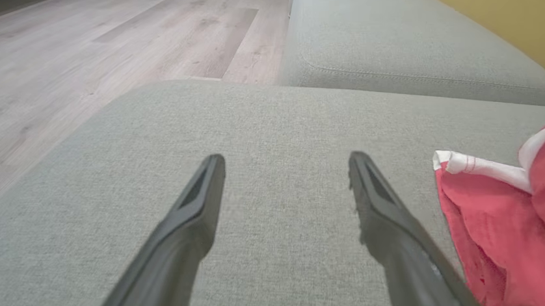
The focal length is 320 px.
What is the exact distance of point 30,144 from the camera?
90.4 centimetres

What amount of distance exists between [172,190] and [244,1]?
8.145 ft

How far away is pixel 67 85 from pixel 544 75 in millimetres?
1452

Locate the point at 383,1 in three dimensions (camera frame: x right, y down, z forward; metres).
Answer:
(0.345, -0.472, 0.945)

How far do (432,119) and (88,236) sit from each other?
0.36 m

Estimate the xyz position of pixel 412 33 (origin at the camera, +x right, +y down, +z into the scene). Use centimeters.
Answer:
(31.0, -26.5, 67.3)

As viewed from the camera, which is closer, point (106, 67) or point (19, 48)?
point (106, 67)

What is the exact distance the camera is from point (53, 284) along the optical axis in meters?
0.20

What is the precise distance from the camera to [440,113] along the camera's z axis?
37.8 cm

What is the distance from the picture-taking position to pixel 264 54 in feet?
5.00

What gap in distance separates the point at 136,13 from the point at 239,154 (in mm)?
2110

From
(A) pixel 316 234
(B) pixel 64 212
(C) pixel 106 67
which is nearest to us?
(A) pixel 316 234

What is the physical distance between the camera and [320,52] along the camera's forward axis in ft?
2.05

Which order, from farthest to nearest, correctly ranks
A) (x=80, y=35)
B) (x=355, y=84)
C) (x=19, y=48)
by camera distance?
(x=80, y=35) > (x=19, y=48) > (x=355, y=84)

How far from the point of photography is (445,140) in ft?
1.05

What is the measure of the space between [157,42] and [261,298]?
5.413 feet

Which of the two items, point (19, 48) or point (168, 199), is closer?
point (168, 199)

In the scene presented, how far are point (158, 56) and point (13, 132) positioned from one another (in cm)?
68.6

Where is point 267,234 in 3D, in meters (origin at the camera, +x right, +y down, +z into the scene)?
(-0.003, 0.057, 0.227)

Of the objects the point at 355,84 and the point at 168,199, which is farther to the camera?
the point at 355,84

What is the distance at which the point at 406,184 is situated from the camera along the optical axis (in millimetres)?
265

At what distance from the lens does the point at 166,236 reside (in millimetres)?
72

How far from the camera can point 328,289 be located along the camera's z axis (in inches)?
7.76
